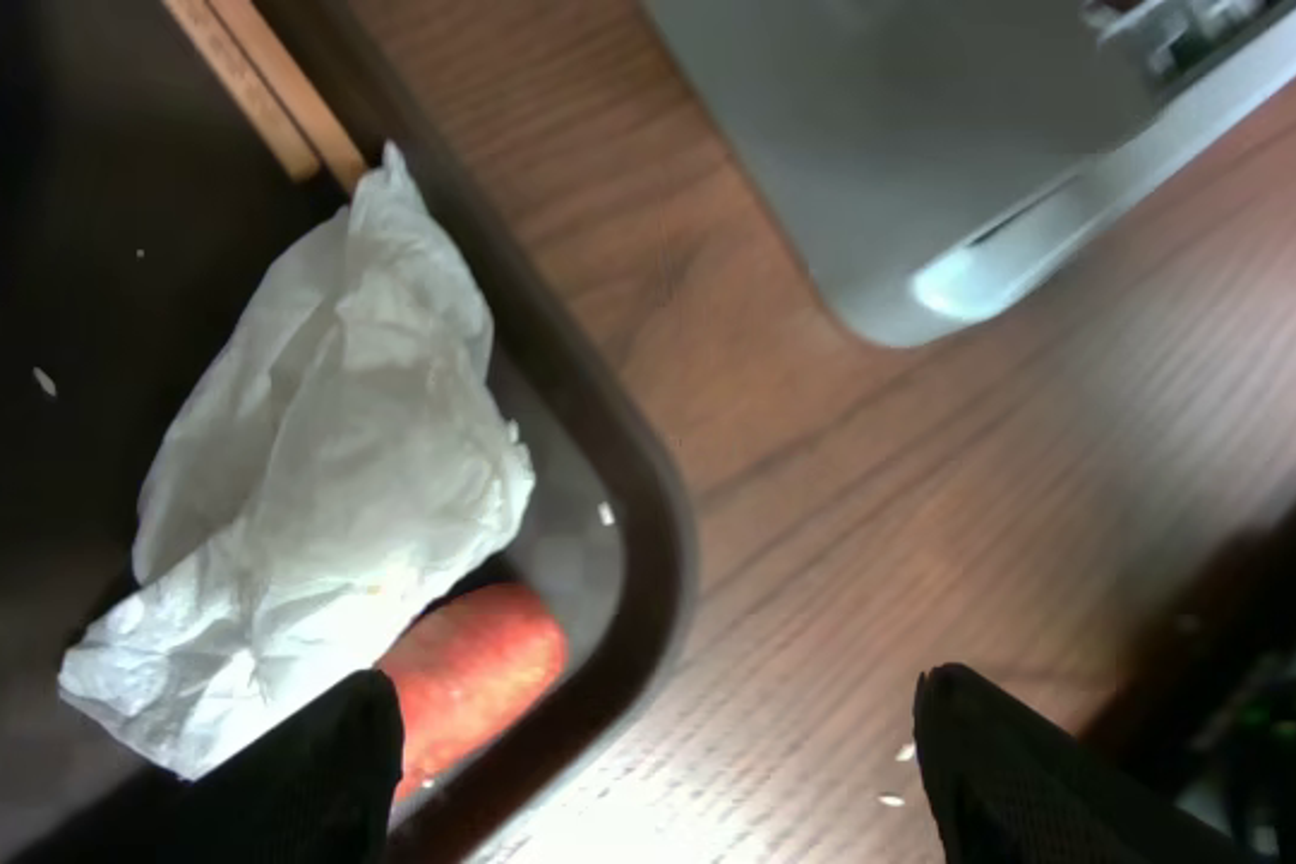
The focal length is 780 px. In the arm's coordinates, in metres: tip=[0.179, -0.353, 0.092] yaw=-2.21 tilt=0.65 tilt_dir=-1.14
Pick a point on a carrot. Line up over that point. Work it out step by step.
Carrot: pixel (471, 663)
Going straight down, the gripper lands at: (536, 628)
Offset right in the picture ≈ -0.013 m
Offset up in the picture ≈ -0.006 m
Picture right, in the arm's axes = (cos(yaw), sin(yaw)) = (cos(-2.21), sin(-2.21)) = (-0.597, -0.803)
Picture up, in the arm's axes = (-sin(yaw), cos(yaw)) = (0.803, -0.597)
Move = offset right × picture right + offset up × picture up = -0.013 × (-0.597, -0.803) + (-0.006) × (0.803, -0.597) = (0.003, 0.014) m
New position = tip + move = (0.179, -0.353) + (0.003, 0.014) = (0.182, -0.339) m
Distance to move = √(0.003² + 0.014²) = 0.014 m
Lined up before moving (within 0.02 m)? 0.014 < 0.02, so yes
